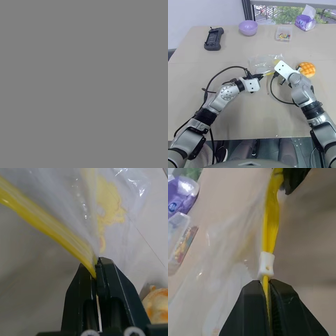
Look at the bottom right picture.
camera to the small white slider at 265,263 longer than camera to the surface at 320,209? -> no
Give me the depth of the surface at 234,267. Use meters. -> The distance between the lens and the surface at 234,267 is 0.185 meters.
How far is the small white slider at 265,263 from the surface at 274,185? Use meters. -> The distance from the small white slider at 265,263 to the surface at 274,185 is 0.057 meters.
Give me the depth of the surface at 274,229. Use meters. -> From where the picture was taken, the surface at 274,229 is about 0.125 meters away.
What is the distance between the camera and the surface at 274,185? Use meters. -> Seen from the camera, the surface at 274,185 lies at a depth of 0.136 meters.
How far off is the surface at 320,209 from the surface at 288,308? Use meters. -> A string stretched from the surface at 288,308 to the surface at 320,209 would measure 0.094 meters.
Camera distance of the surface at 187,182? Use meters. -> The range from the camera to the surface at 187,182 is 0.514 meters.
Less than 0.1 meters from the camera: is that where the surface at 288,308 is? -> yes
